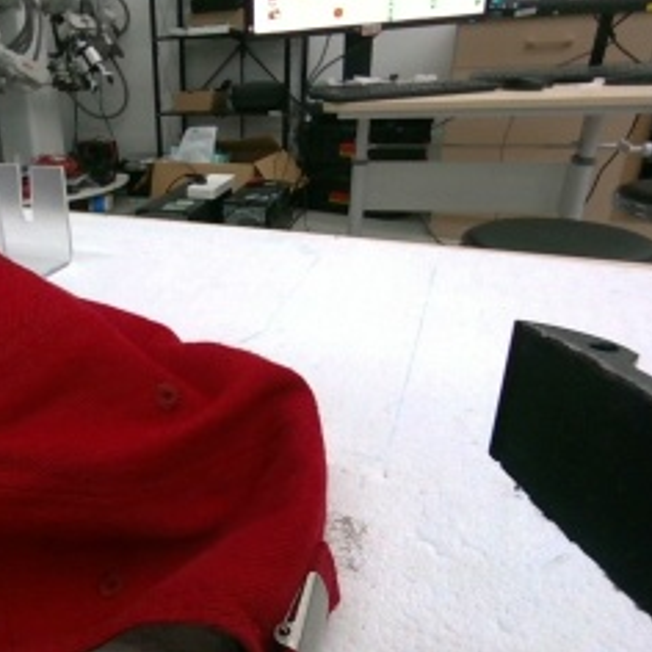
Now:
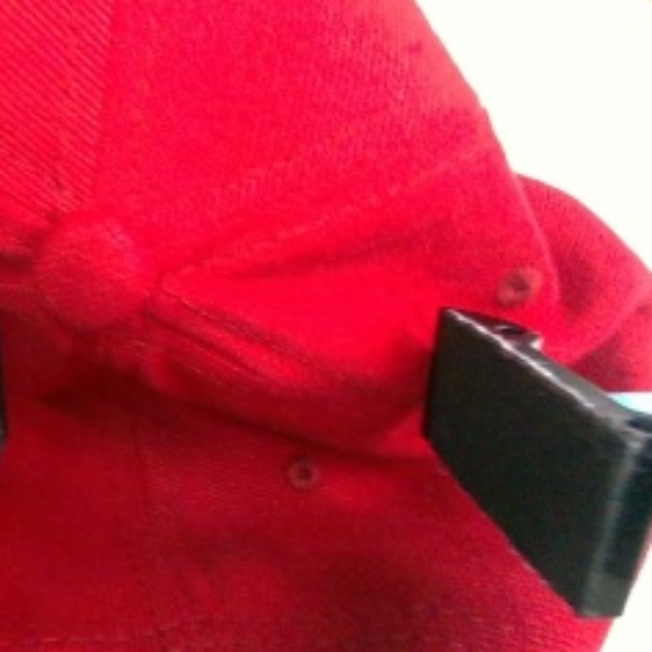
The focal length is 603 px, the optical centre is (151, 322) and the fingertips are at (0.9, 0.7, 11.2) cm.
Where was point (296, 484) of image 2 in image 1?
[105, 593]
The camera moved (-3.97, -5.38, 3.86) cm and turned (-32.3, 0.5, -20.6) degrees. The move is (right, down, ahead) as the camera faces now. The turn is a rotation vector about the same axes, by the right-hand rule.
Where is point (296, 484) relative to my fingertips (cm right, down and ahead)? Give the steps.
Match in image 1: (105, 593)
Lens distortion: small
With the camera's turn undone = (105, 593) rotated by (32.3, -0.5, 20.6) degrees = (76, 211)
Shift in y = 211 - 484 = -273 px
Pixels from centre = 211 - 322 = -111 px
Depth = (focal length * move down - pixels from centre * move ahead) / shift = (603 * (-5.38) - (-111) * 3.86) / (-273) = (-3244.14 - (-428.46)) / (-273) = -2815.68 / (-273) = 10.3 cm
Right of the camera = (x - centre x) * depth / focal length = (296 - 151) * 10.3 / 603 = 2.5 cm
Down from the camera = (y - centre y) * depth / focal length = (484 - 322) * 10.3 / 603 = 2.8 cm
From the fingertips = (right, down, depth) - fingertips = (2.5, 2.8, 10.3) - (0.9, 0.7, 11.2) = (1.6, 2.1, -0.9) cm
Is that point where the fingertips would close? maybe
